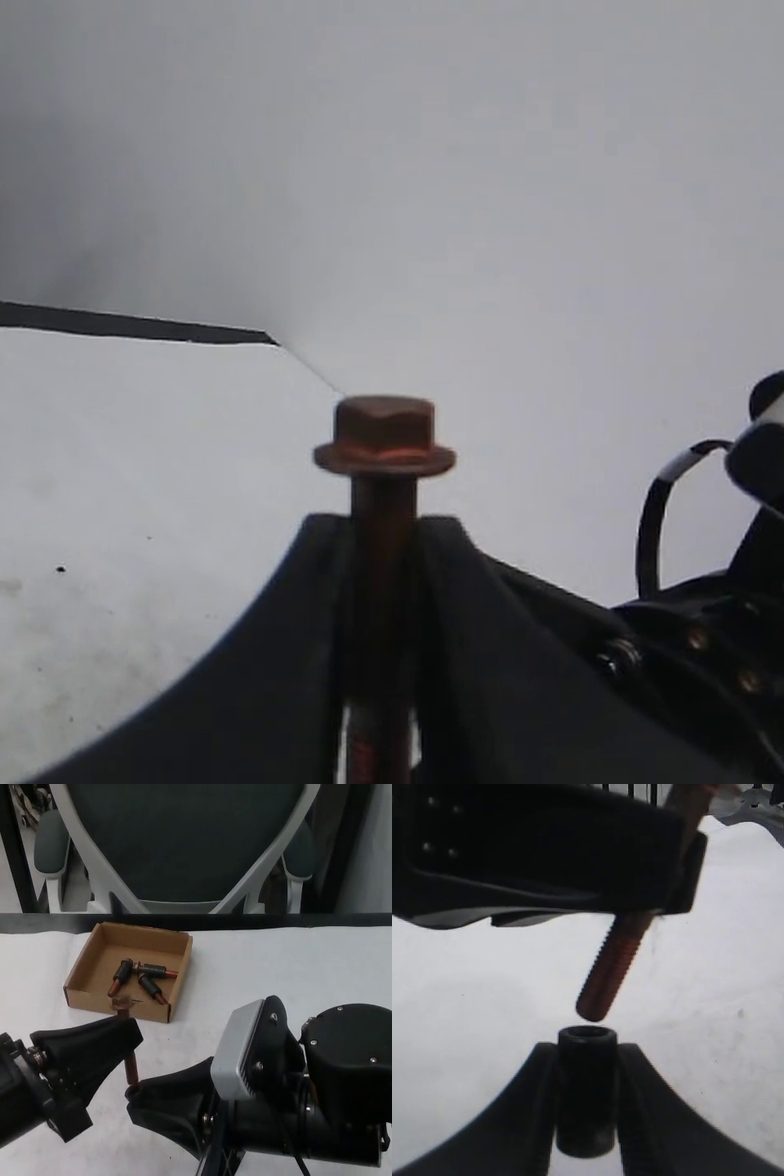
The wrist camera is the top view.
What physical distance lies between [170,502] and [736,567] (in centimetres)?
38.6

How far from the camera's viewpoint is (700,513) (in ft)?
2.25

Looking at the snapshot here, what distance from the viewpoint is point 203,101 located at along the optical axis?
976 mm

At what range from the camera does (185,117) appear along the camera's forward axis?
99.3 cm

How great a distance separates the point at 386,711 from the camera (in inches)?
4.53

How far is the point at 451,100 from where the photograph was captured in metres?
0.79

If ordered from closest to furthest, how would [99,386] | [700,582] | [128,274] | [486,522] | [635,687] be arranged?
[635,687]
[700,582]
[99,386]
[486,522]
[128,274]

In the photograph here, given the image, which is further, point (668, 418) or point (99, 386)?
point (668, 418)

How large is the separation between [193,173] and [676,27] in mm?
584

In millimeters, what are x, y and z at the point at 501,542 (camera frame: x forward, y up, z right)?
(771, -142, 102)

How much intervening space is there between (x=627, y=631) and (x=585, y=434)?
56.8cm

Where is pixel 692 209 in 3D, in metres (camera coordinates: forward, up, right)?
(0.665, 0.149, 0.246)

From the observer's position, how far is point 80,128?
108.7cm

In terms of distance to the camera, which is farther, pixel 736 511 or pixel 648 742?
pixel 736 511

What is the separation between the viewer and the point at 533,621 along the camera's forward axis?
89 mm

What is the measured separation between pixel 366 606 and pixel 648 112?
2.167 ft

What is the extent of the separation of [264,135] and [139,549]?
2.003 ft

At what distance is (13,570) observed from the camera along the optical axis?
1.293 ft

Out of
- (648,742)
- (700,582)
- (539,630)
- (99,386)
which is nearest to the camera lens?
(648,742)

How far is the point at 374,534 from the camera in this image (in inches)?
4.45

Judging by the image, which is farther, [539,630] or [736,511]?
[736,511]

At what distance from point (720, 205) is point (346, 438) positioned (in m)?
0.62

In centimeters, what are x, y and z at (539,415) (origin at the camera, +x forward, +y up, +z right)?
(76.2, -2.2, 13.8)
